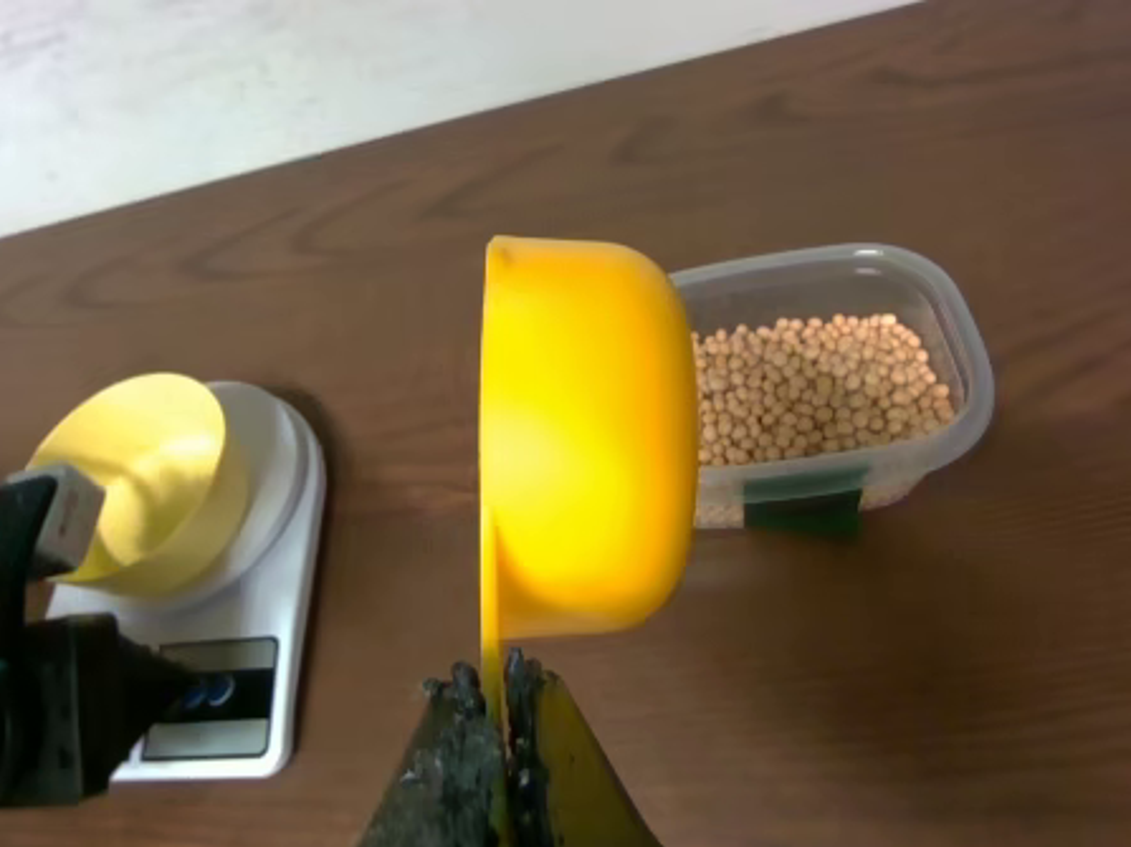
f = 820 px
Question: which direction does the scale @ [226, 628] have to move sideways to be centered in the pic?
Answer: Right.

Question: Is the yellow scoop @ [588, 383] over 2in wide? True or false?
Answer: False.

Question: With the scale @ [226, 628] as the fixed target, is the yellow scoop @ [588, 383] moved down or up in the image?
Answer: Down.

